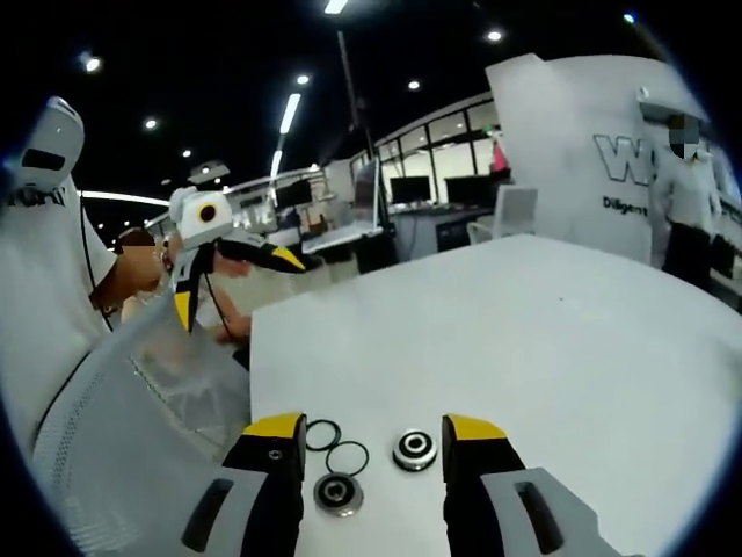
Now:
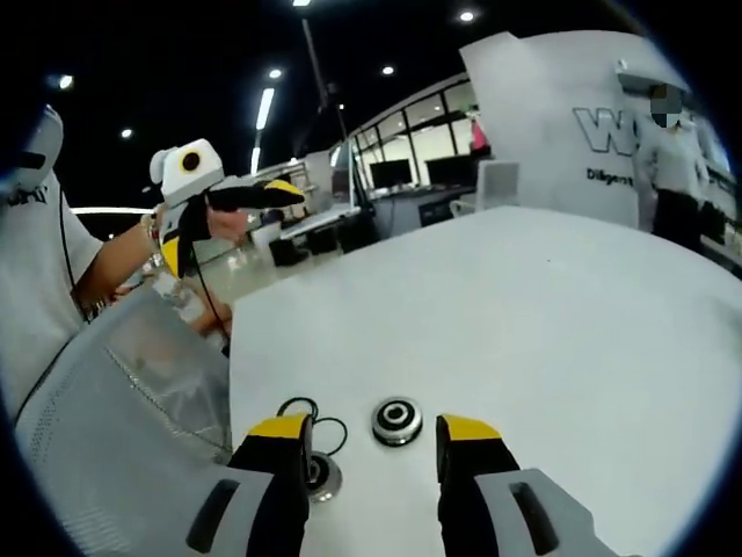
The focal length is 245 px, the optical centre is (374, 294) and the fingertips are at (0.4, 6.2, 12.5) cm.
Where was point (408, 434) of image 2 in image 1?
[425, 461]
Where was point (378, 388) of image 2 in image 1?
[398, 416]
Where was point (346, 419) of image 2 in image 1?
[367, 444]
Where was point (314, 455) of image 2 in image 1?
[339, 476]
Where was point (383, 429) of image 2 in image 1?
[403, 456]
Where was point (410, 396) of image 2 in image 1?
[429, 427]
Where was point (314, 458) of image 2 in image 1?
[340, 479]
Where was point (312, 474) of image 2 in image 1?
[337, 492]
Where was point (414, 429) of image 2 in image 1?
[431, 458]
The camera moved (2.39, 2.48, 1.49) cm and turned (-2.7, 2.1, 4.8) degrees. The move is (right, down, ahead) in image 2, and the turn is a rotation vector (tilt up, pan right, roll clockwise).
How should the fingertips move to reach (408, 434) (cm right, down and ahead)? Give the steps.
Match in image 1: (425, 461)
Lens distortion: too large to triangulate
Depth by eye ≈ 16.5 cm
Right of the camera ≈ 2.6 cm
Down from the camera ≈ 10.7 cm
From the fingertips = (right, down, depth) - fingertips = (2.6, 10.7, 16.5) - (0.4, 6.2, 12.5) = (2.2, 4.5, 4.0) cm
If I closed now, would that point be between the fingertips? no
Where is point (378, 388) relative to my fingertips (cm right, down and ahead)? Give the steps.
Match in image 1: (398, 416)
Lens distortion: too large to triangulate
Depth by eye ≈ 23.6 cm
Right of the camera ≈ 0.4 cm
Down from the camera ≈ 9.5 cm
From the fingertips = (right, down, depth) - fingertips = (0.4, 9.5, 23.6) - (0.4, 6.2, 12.5) = (0.0, 3.3, 11.1) cm
If I closed now, would that point be between the fingertips? no
